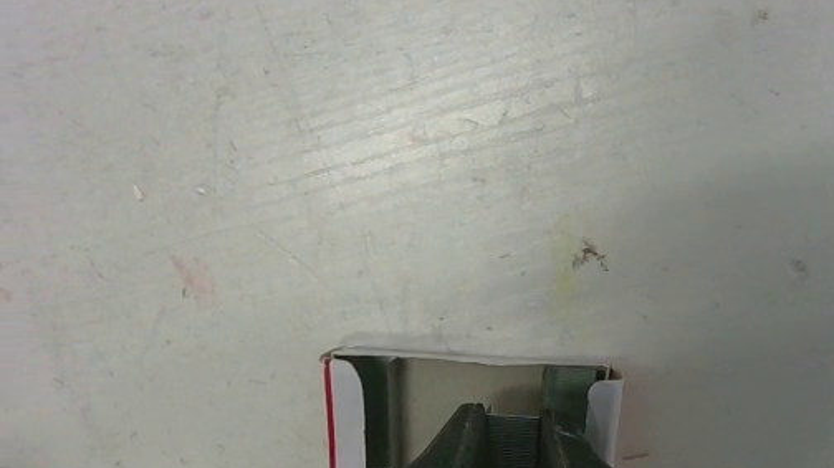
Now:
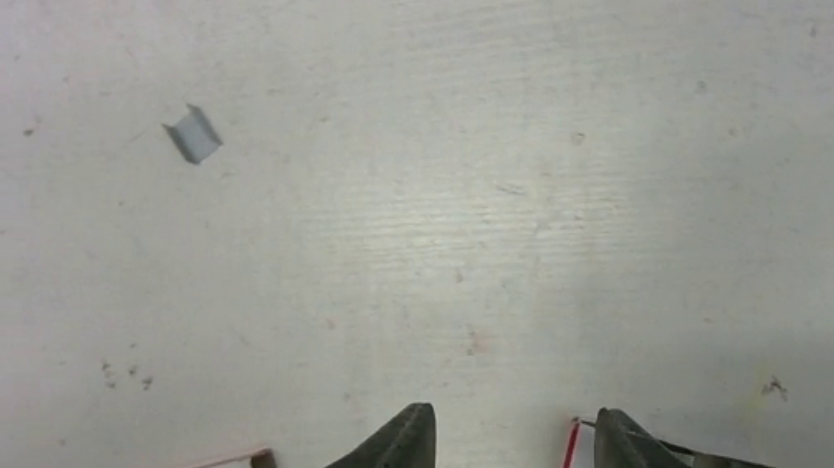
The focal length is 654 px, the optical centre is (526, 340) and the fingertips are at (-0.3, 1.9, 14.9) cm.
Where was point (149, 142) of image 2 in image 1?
out of view
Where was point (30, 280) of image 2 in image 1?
out of view
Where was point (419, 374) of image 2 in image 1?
[133, 336]
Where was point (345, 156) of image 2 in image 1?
out of view
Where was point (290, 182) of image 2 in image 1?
out of view
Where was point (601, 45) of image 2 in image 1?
out of view
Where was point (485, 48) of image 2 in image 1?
out of view
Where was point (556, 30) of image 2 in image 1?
out of view
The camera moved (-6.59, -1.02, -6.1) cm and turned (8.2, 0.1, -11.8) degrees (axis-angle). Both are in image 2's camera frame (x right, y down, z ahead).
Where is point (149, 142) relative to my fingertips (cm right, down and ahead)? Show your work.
Same point in image 1: out of view, so can't triangulate
Estimated depth ≈ 24.1 cm
Right of the camera ≈ -14.1 cm
Down from the camera ≈ -7.4 cm
From the fingertips = (right, down, depth) − fingertips = (-14.1, -7.4, 24.1) − (-0.3, 1.9, 14.9) = (-13.8, -9.3, 9.2) cm
Would the fingertips close on that exact spot? no
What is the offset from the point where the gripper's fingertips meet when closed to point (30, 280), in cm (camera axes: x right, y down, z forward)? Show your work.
Same point in image 1: out of view, so can't triangulate
Estimated depth ≈ 25.3 cm
Right of the camera ≈ -19.5 cm
Down from the camera ≈ -2.4 cm
From the fingertips = (right, down, depth) − fingertips = (-19.5, -2.4, 25.3) − (-0.3, 1.9, 14.9) = (-19.2, -4.3, 10.4) cm
Would the fingertips close on that exact spot? no
